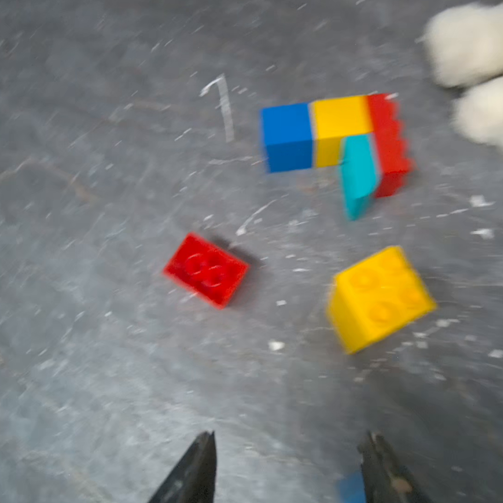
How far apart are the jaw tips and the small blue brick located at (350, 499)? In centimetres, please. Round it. 12 centimetres
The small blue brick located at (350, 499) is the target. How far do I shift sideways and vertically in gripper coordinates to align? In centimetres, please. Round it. 3 centimetres to the right; 10 centimetres down
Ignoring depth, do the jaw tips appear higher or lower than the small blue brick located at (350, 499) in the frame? higher
